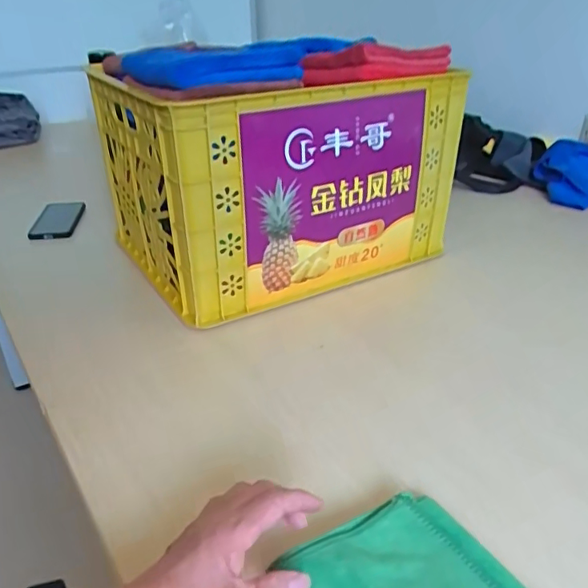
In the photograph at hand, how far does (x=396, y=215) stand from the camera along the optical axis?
832 millimetres

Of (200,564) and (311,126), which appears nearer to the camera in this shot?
(200,564)

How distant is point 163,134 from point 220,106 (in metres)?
0.073

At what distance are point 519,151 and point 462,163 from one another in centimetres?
18.0

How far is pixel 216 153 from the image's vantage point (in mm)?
632

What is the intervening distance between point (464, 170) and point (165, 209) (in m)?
0.927

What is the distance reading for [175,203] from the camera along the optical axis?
67.9cm

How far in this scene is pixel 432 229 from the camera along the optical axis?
0.903 metres

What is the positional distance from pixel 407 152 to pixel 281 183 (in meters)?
0.222

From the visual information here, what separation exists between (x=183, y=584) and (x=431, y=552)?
0.620 feet

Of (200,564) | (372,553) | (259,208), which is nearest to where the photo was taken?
(200,564)

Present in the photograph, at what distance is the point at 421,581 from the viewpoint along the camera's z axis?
38.9 cm

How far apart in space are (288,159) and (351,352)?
0.257 meters

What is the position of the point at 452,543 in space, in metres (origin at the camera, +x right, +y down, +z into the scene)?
(0.123, 0.193, 0.420)

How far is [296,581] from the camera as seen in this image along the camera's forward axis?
0.357m

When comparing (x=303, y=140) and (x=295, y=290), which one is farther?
(x=295, y=290)

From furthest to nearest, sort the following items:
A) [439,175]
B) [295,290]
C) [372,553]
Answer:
[439,175] → [295,290] → [372,553]

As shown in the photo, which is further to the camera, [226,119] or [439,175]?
[439,175]

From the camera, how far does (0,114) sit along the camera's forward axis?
1.858m

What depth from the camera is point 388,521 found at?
1.406ft

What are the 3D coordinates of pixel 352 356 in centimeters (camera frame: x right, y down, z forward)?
(7.6, 8.1, 70.0)

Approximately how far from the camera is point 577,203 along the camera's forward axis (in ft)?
3.897

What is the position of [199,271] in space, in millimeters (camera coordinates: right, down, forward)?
(-114, -27, 657)
